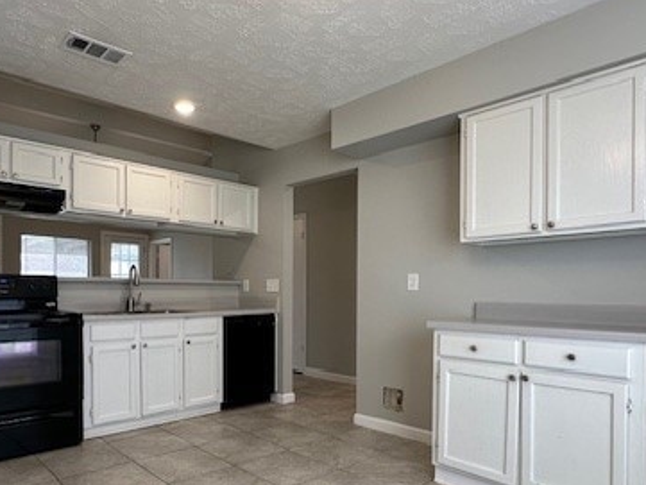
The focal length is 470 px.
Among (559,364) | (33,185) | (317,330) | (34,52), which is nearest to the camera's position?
(559,364)

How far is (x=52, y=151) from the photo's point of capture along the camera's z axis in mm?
3464

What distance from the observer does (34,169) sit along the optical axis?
11.0 ft

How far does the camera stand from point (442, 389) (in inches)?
107

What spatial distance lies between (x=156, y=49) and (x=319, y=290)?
13.3ft

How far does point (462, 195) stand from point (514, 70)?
0.70m

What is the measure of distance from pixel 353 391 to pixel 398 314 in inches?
79.8

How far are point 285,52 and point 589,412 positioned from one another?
2464mm

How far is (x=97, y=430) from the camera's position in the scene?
10.5 feet

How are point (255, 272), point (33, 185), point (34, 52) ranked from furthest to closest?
1. point (255, 272)
2. point (33, 185)
3. point (34, 52)

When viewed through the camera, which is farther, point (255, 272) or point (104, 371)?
point (255, 272)

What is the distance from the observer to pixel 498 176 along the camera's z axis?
2.89 m

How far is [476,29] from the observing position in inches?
110

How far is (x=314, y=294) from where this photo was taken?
639 centimetres

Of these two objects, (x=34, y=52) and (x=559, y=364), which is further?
(x=34, y=52)

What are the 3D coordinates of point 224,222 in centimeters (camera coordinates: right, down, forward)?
(-101, -18, 466)

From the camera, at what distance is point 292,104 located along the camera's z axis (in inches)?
146

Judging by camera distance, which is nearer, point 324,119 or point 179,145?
point 324,119

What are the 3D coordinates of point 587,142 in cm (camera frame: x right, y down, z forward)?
(127, -47, 260)

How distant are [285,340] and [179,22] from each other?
9.78 ft

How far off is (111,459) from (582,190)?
10.2ft

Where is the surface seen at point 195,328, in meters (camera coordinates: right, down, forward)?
(-1.12, 0.75, 3.89)

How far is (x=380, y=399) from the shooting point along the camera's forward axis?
3738mm
